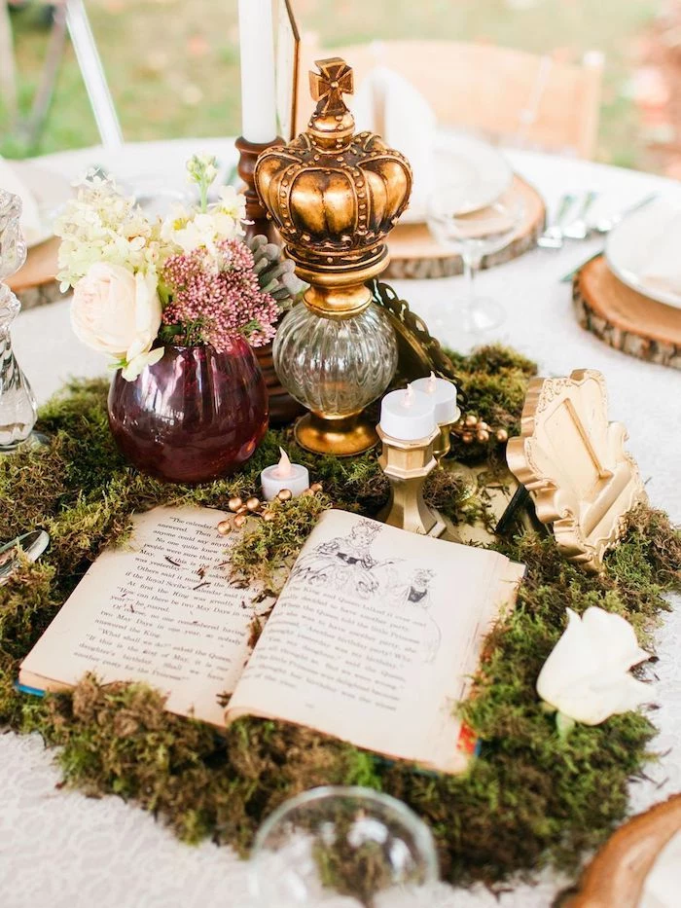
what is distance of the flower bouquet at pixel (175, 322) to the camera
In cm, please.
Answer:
That's 84.2 cm.
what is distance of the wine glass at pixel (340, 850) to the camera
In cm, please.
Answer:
That's 66.2 cm.
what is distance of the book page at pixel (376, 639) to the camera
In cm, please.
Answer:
That's 78.4 cm.
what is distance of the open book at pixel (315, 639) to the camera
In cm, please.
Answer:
That's 78.1 cm.
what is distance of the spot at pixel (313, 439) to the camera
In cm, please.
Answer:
That's 95.2 cm.
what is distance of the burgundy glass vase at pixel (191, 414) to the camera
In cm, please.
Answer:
That's 87.1 cm.
